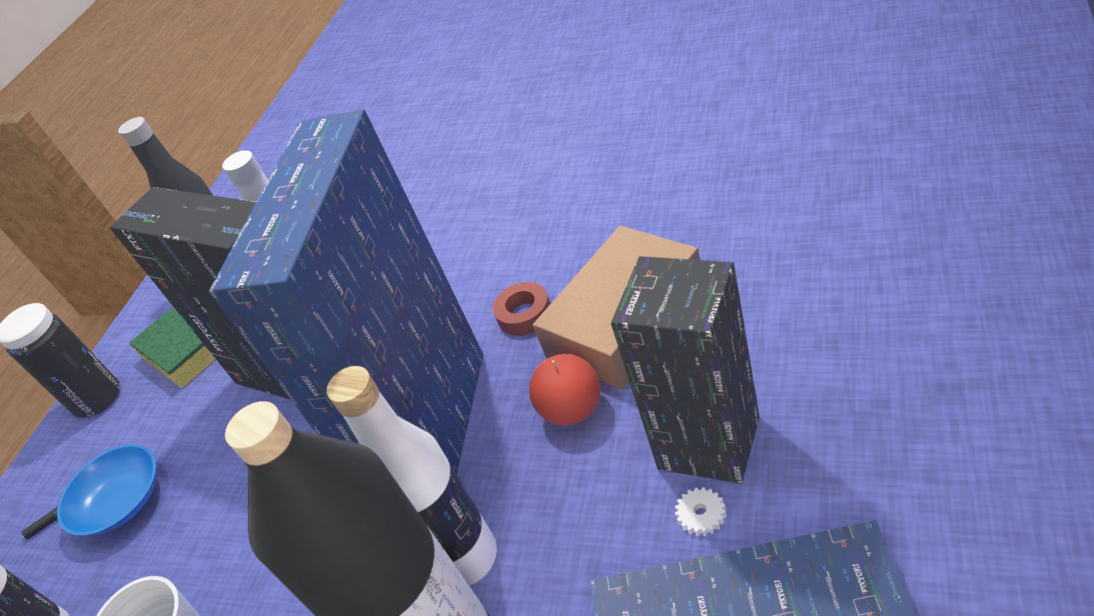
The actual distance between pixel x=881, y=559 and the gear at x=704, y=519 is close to 5.2 inches.
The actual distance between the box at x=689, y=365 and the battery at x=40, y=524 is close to 27.1 inches.
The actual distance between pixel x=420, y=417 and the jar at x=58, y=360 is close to 18.1 inches.
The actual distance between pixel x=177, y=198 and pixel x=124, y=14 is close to 169.3 inches.
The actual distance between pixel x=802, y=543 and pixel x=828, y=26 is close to 29.6 inches.
